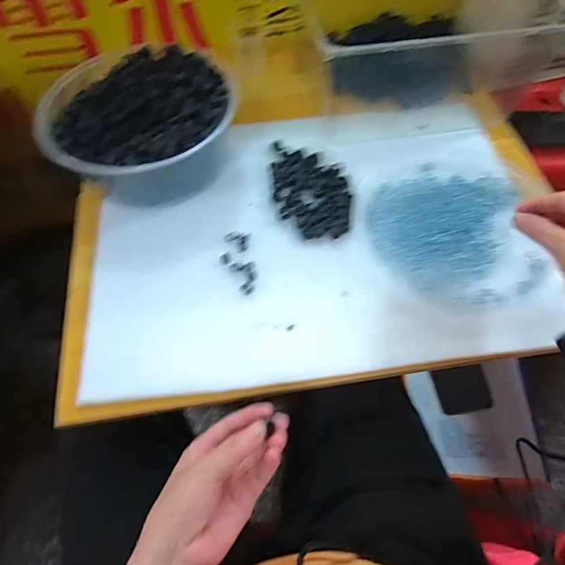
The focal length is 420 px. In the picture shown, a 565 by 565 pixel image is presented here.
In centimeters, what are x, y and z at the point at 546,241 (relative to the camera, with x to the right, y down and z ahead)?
(24.7, -3.9, 40.0)

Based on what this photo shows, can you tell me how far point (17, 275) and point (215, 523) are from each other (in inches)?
52.78

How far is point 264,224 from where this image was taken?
0.535 meters

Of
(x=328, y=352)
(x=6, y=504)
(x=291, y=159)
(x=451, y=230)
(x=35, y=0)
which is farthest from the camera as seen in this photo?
(x=6, y=504)

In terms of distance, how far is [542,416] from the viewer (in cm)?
97.3

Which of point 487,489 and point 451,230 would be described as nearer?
point 451,230

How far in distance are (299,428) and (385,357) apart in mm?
155

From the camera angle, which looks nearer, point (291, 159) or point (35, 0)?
point (291, 159)

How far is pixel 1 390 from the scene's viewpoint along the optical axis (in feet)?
3.995

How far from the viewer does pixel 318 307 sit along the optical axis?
48.5 cm

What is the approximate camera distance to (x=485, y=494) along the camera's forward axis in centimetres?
68.6

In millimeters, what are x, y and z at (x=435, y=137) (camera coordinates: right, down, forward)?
(224, -213, 619)

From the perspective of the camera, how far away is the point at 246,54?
28.61 inches

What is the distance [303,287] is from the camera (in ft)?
1.621

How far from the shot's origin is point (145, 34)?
718 millimetres

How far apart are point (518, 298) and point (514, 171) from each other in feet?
0.639

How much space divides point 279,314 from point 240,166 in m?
0.226

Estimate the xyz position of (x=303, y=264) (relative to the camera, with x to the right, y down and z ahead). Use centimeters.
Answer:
(2.5, -2.2, 50.8)

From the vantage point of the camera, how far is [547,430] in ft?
3.153

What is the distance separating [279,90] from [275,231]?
32.3cm

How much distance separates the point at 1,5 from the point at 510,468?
1140 mm

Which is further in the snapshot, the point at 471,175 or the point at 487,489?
the point at 487,489

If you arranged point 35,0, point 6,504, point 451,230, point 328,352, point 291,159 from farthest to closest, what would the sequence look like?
point 6,504 → point 35,0 → point 291,159 → point 451,230 → point 328,352
